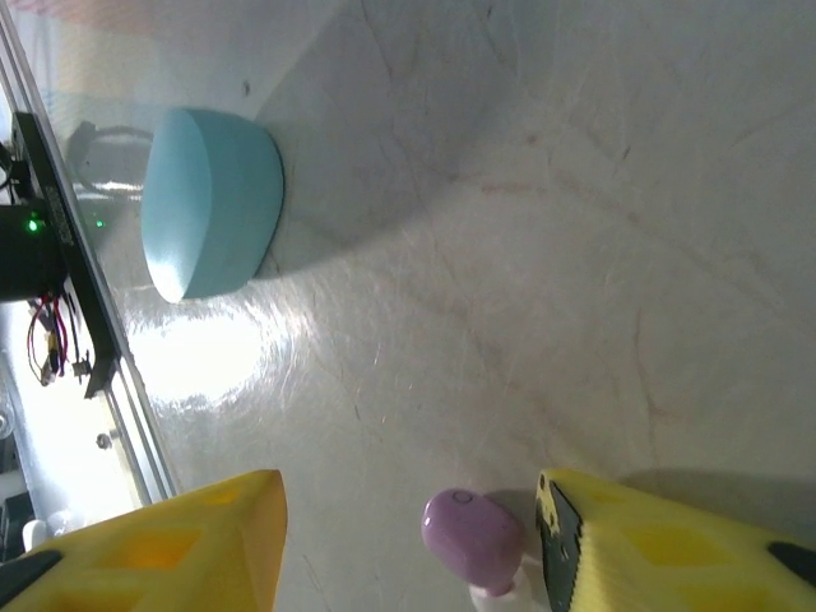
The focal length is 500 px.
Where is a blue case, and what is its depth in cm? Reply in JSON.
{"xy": [211, 202], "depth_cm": 12.7}
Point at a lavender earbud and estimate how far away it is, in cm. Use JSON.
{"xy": [472, 536], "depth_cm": 9.6}
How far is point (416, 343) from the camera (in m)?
0.115
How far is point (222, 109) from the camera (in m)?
0.161
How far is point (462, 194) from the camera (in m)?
0.100
